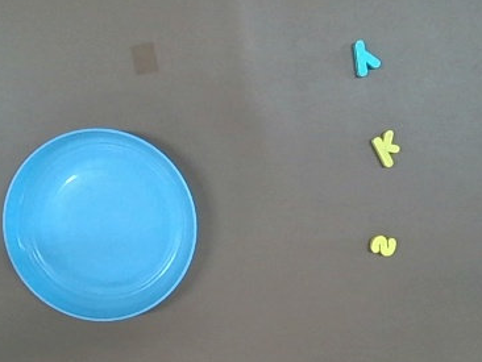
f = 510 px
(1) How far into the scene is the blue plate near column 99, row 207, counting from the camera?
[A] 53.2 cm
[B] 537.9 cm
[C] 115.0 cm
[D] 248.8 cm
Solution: [A] 53.2 cm
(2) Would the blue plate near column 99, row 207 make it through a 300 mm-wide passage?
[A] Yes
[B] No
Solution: [A] Yes
